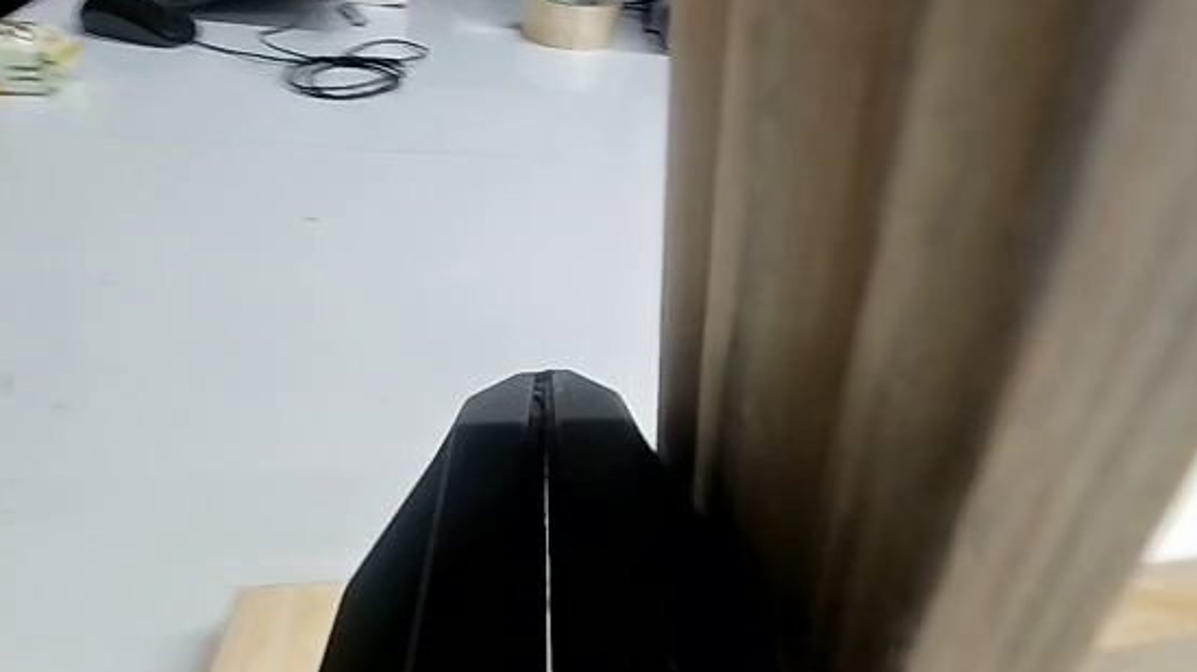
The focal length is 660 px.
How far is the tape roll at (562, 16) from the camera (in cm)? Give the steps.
Actual span ≈ 10.3 cm
Edges: (525, 13), (616, 24)
Span in pixels = √((616 - 525)² + (24 - 13)²) = 92 px
Depth = focal length · actual span / span in pixels = 660 · 10.3 / 92 = 73.9 cm
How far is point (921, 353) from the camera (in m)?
0.054
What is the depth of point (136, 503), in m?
0.233
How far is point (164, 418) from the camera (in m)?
0.264
